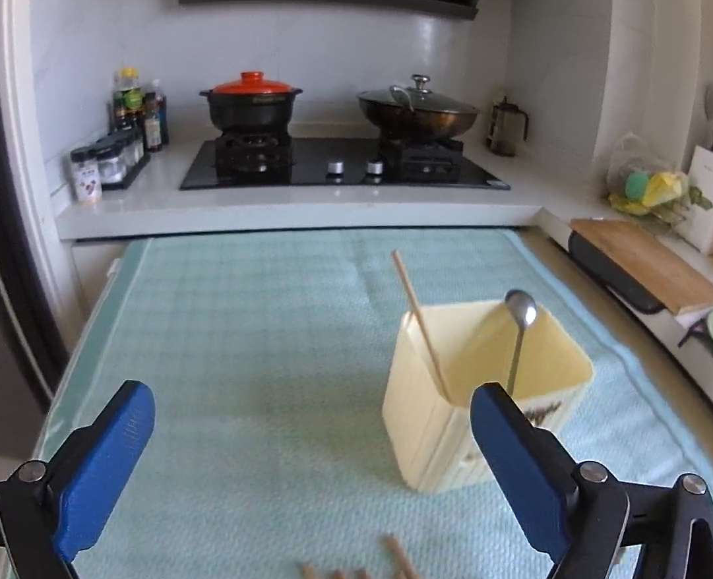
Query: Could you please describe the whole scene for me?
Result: This is a kitchen with a pale blue-green cloth spread over the surface in front, where a cream container holds a metal spoon and a wooden stick. Behind it, a pot with a red-orange lid and a lidded pan rest on a black stove, with bottles and jars to the left. A wooden board and a plastic bag sit on the counter to the right, and dark gripper fingers with blue pads show at the lower edges.
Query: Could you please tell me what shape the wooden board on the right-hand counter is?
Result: Flat and rectangular
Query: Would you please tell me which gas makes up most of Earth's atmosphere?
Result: Nitrogen
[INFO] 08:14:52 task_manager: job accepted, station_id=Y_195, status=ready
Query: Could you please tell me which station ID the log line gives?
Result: Y_195
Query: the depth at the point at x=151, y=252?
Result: approximately 639 millimeters
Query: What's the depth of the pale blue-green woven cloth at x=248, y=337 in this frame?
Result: approximately 494 millimeters
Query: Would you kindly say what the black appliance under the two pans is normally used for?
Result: Cooking food with heat
